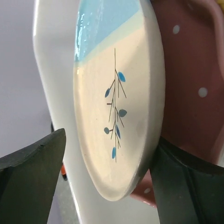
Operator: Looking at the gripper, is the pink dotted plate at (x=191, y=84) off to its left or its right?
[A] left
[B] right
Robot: B
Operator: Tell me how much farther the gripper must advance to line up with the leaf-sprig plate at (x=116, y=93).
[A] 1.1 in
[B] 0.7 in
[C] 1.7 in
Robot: A
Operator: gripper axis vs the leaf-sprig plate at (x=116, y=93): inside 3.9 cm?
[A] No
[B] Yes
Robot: B
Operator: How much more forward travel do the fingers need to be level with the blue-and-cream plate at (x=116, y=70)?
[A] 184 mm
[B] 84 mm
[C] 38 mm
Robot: C
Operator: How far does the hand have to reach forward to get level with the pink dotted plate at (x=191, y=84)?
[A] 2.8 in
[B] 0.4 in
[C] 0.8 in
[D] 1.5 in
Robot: B
